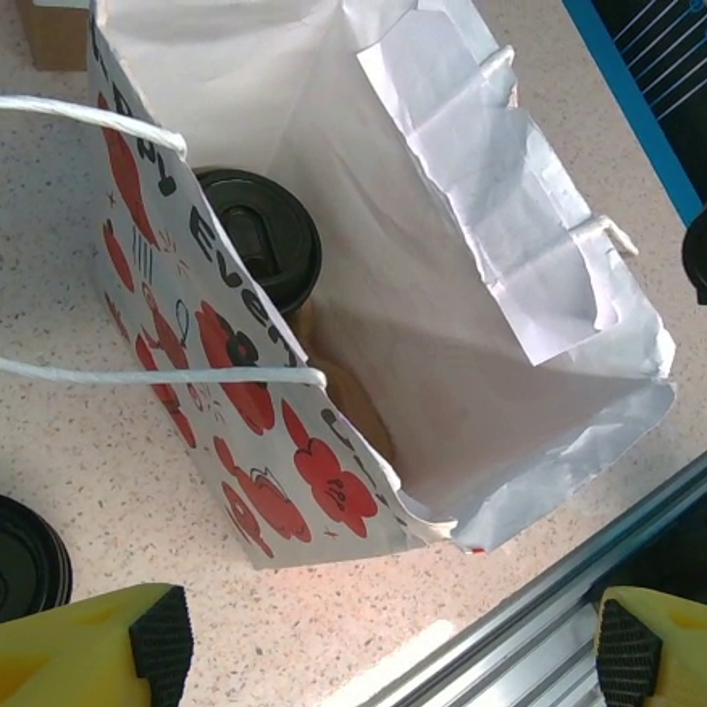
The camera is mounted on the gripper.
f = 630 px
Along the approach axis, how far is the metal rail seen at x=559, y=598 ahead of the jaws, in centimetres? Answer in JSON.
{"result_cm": 29.6}
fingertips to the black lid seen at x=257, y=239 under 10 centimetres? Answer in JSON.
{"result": false}
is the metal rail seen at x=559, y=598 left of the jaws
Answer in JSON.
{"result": false}
